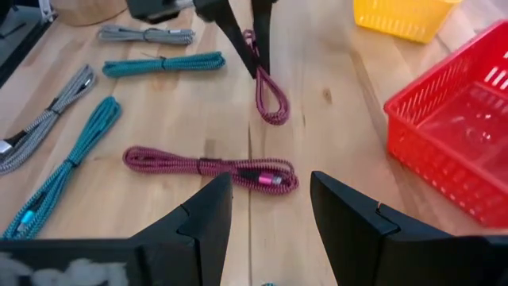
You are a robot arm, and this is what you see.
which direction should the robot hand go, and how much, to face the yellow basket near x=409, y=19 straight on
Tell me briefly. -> Move 0.164 meters to the right and 0.083 meters up.
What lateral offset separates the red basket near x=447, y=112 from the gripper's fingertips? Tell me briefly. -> 0.167 meters to the right.
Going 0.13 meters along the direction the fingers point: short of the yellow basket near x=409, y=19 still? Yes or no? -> yes
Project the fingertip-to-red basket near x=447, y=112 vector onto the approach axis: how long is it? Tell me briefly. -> 0.133 meters in the pointing direction.
